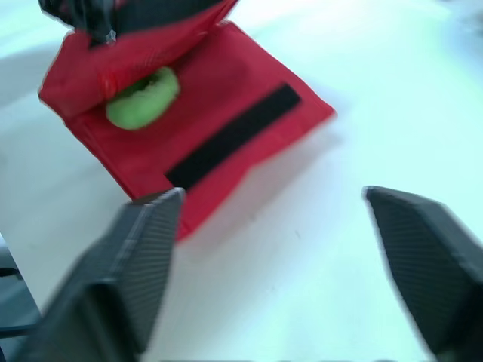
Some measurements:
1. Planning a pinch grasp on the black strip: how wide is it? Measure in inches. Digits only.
0.8
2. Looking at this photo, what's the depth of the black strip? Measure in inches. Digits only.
8.7
